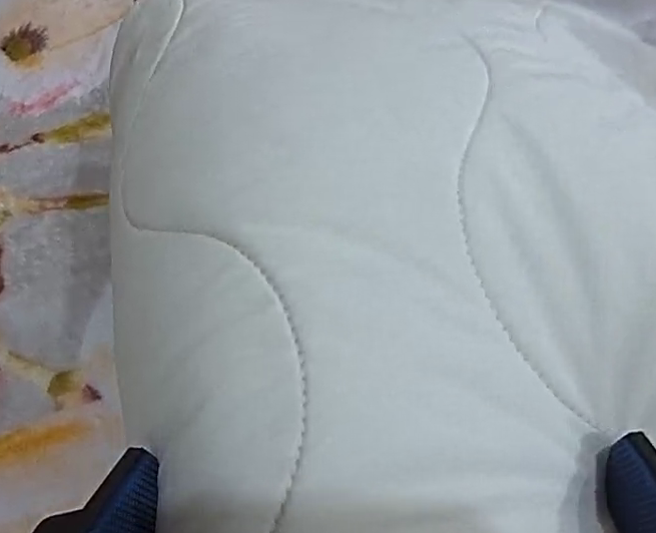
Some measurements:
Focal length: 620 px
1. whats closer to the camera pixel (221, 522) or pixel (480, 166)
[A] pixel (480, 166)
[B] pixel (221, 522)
[B]
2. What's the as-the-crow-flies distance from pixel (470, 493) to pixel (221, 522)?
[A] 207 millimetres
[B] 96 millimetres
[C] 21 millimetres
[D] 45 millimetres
[D]
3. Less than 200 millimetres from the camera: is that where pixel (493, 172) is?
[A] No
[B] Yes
[B]
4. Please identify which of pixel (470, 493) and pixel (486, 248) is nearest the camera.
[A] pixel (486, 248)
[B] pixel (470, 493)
[B]
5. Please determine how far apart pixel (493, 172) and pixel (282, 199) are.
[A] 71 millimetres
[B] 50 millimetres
[B]
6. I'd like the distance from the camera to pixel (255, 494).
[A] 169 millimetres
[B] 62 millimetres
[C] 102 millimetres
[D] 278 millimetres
[C]
